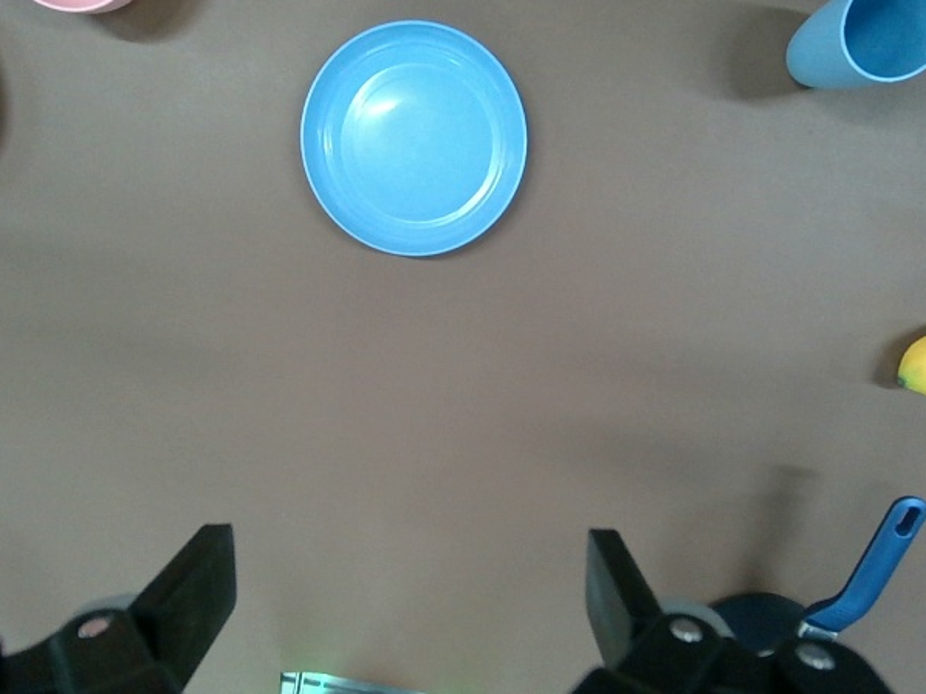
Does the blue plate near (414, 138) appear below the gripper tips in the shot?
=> no
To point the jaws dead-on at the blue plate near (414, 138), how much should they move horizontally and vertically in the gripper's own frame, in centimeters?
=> 2.3 to the left and 18.3 up
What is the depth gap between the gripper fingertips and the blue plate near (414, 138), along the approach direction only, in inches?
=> 15.8
